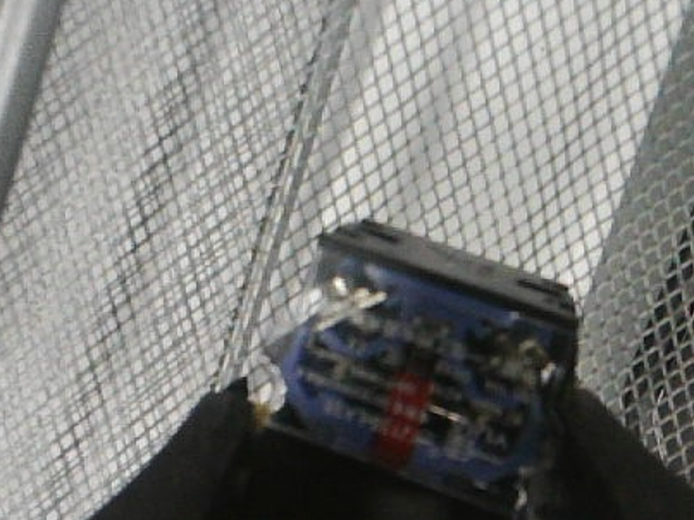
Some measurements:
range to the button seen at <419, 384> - 10.1cm
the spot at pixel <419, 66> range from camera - 25.3cm
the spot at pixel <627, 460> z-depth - 9.2cm
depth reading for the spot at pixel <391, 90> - 25.5cm
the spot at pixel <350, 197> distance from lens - 26.0cm
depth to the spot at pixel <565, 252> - 25.5cm
